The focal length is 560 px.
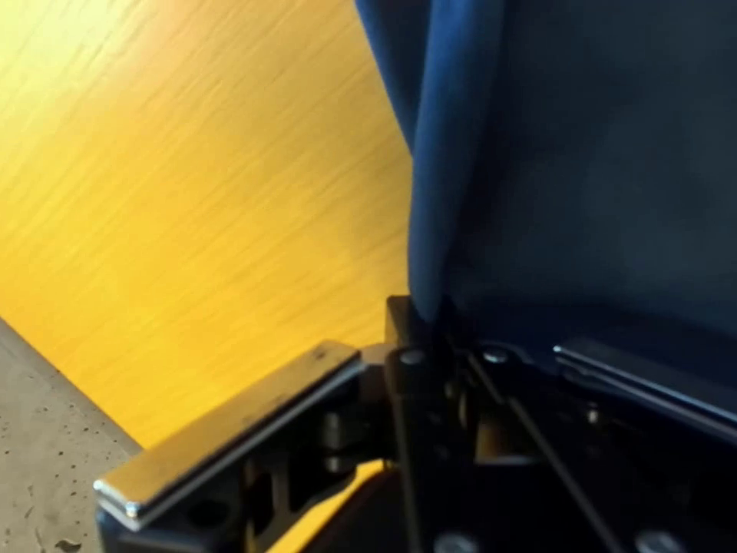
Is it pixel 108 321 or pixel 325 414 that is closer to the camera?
pixel 325 414

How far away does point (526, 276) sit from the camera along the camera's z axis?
183 mm

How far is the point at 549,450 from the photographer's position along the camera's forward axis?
93mm

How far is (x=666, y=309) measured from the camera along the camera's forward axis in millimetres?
178

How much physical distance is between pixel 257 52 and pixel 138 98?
4.8 cm

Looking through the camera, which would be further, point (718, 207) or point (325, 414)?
point (718, 207)

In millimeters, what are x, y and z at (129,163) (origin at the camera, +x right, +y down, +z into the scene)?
(-89, -42, 203)

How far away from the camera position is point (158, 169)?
202mm

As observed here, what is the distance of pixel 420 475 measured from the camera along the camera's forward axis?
0.284ft

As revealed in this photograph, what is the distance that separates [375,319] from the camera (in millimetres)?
216

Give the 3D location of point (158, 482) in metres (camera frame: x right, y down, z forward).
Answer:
(-0.033, 0.033, 0.086)

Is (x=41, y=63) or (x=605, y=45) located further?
(x=41, y=63)

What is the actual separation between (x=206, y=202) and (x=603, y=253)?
135 mm

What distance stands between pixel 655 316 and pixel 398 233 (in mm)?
83

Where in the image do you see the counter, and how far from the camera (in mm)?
(203, 215), 208 mm

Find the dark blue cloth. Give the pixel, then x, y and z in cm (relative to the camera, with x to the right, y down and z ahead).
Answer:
(617, 176), at (7.0, -2.8, 16.5)

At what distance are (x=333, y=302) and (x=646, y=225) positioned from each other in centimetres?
10.7

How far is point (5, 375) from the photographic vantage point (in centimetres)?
25.8

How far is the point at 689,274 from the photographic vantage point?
0.566ft
